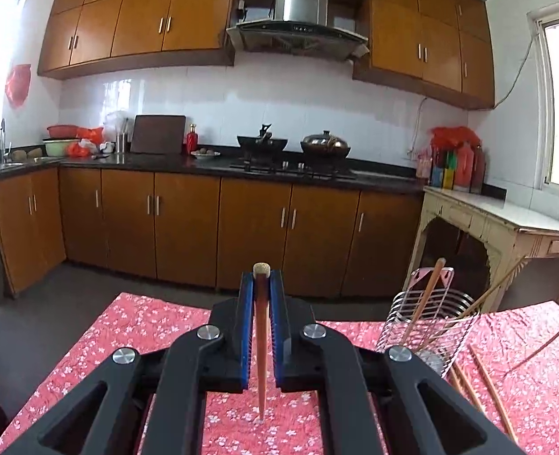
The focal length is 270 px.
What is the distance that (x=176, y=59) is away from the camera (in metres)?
1.520

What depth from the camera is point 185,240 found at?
4.909 feet

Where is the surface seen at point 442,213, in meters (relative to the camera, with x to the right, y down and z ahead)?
(0.828, -0.056, 1.223)

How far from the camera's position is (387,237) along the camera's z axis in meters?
1.529

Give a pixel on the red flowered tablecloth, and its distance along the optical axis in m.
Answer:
[139,334], 0.372 m

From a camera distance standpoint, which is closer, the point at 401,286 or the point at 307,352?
the point at 307,352

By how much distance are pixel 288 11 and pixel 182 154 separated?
1.226 meters

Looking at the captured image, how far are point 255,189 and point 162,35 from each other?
117.2 cm

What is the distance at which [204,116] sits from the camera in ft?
5.956

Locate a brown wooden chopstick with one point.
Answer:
(261, 348)

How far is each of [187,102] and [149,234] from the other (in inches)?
39.62

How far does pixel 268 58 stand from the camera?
1707mm

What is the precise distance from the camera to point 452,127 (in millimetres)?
1804

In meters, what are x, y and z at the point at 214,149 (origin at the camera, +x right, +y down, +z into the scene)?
(-0.468, -0.560, 1.883)

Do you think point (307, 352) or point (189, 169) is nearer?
point (307, 352)

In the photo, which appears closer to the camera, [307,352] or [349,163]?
[307,352]

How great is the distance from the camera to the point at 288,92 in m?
1.785

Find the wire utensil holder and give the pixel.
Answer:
[428,321]

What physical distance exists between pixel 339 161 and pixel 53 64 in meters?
2.274

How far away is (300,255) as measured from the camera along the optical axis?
154.3 cm
